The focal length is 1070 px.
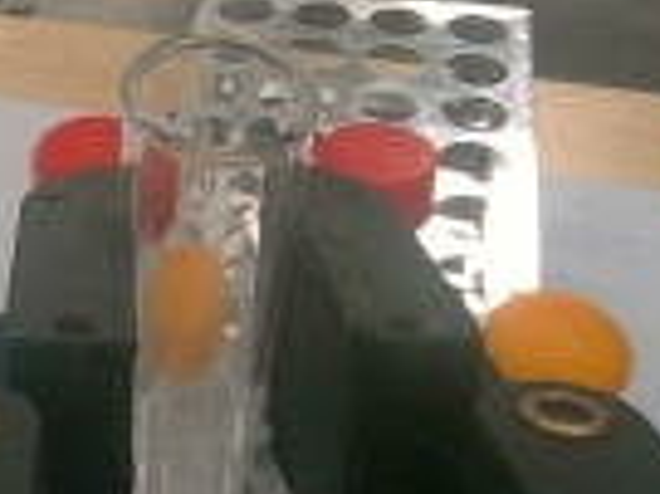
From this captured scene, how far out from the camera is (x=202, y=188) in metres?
0.084

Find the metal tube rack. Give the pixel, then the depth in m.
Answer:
[418,51], 0.329 m

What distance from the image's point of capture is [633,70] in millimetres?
1837

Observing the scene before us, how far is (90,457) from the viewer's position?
7.8 centimetres

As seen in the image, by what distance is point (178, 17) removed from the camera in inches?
73.55

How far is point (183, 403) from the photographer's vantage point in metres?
0.093

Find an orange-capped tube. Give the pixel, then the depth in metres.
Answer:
[559,344], 0.159 metres

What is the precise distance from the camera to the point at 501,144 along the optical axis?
0.294 metres

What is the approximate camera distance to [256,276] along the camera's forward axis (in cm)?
8.9

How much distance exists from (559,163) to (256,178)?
0.383 metres

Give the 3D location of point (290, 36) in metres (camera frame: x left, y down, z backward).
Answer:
(0.013, -0.064, -0.331)

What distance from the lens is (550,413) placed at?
78 millimetres

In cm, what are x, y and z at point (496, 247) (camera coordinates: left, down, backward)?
(-3.7, 0.0, -26.0)
